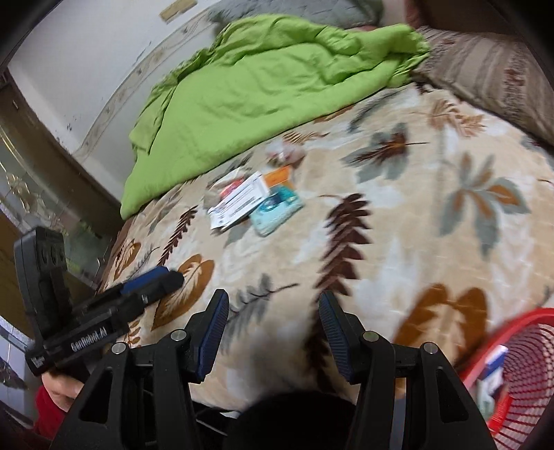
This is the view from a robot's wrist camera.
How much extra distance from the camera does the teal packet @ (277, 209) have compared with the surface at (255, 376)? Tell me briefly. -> Looks like 10.6 cm.
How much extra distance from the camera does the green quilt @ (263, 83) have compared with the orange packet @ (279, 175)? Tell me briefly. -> Looks like 18.1 cm.
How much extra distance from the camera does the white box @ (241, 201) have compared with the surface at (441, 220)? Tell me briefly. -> Looks like 17.4 cm.
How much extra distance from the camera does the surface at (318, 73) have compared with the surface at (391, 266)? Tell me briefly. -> Looks like 30.0 cm.
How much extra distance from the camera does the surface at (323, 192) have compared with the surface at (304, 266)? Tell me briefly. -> Looks like 6.0 cm.
